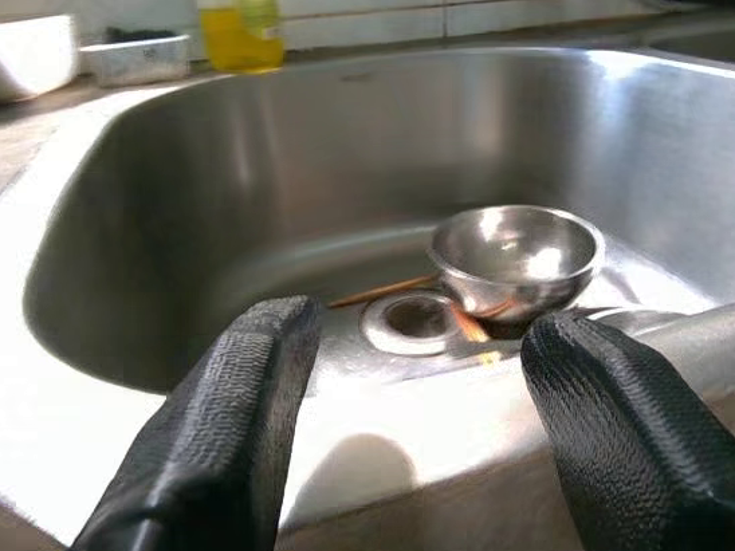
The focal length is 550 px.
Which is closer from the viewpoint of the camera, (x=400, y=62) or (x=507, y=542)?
(x=507, y=542)

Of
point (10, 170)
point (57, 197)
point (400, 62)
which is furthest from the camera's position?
point (400, 62)

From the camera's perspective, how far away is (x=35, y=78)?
0.435 meters

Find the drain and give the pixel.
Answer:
[415, 321]

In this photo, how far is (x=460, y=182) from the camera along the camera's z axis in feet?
1.959

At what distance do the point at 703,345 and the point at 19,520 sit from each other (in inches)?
5.53

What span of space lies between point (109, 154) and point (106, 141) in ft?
0.040

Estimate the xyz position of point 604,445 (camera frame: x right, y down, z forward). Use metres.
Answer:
(0.032, 0.023, 0.072)

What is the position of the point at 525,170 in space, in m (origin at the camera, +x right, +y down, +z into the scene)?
(0.168, -0.111, 0.571)

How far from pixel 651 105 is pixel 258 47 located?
35.0 cm

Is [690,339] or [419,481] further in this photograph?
[690,339]

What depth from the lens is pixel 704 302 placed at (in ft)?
1.439

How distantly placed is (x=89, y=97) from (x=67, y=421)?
1.335 feet

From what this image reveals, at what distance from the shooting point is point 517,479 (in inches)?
3.67

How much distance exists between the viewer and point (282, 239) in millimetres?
559

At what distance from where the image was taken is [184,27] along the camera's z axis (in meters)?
0.529

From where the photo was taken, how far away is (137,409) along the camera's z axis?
0.116 meters

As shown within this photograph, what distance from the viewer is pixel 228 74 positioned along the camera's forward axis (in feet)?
1.617
